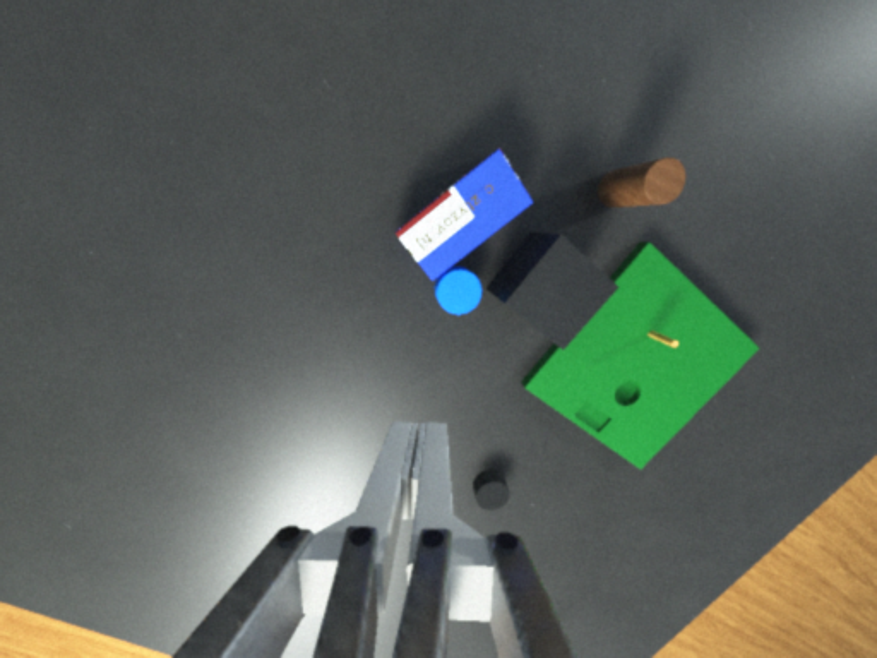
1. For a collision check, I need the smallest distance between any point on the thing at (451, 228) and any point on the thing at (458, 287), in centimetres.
0.4
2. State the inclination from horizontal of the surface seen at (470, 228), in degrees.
0
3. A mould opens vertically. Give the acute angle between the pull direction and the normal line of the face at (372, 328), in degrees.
0
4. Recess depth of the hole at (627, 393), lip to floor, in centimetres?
0.8
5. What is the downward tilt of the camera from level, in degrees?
72
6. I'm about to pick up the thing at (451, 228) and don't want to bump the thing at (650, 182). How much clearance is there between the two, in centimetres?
6.3
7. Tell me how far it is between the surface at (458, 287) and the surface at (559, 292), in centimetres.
7.2
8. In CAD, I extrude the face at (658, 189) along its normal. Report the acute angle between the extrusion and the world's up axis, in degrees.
1
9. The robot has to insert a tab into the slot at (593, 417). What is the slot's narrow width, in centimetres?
1.8
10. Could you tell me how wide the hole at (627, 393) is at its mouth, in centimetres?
2.5
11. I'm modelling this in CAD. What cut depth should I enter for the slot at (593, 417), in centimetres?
0.4
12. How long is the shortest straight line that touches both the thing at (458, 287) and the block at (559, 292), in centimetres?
0.8
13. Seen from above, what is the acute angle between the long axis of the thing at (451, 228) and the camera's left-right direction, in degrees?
37
